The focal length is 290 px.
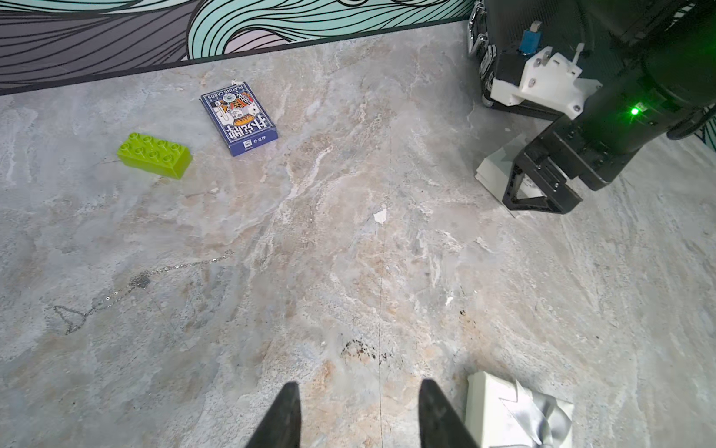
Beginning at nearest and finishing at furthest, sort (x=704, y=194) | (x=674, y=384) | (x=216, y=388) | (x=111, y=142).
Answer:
(x=216, y=388) < (x=674, y=384) < (x=111, y=142) < (x=704, y=194)

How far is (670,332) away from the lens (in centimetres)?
31.3

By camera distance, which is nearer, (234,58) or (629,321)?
(629,321)

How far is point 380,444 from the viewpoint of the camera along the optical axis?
240mm

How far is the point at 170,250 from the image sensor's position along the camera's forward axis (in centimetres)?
29.6

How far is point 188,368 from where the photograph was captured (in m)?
0.250

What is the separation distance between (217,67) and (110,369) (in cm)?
37.1

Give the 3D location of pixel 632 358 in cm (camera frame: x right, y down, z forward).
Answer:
(27.9, 12.7, 29.5)

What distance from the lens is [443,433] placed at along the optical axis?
7.1cm

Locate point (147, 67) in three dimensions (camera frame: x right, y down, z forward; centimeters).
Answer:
(-30.9, -21.5, 43.0)

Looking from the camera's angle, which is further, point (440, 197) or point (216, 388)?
point (440, 197)

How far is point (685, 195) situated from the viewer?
1.348ft

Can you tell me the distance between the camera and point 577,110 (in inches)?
10.83

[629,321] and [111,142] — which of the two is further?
[111,142]

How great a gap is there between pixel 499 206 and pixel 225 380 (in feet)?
1.127

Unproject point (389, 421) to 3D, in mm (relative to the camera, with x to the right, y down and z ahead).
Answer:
(27, 156, 248)

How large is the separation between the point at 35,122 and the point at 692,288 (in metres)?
0.797

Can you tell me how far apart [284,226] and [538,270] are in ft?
0.949

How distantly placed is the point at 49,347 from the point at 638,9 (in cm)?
51.1

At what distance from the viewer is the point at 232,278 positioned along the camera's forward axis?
0.289 metres

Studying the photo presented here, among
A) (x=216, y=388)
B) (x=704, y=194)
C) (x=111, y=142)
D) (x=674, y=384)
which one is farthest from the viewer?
(x=704, y=194)

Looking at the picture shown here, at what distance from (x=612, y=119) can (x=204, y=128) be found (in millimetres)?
428

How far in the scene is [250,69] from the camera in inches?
16.92
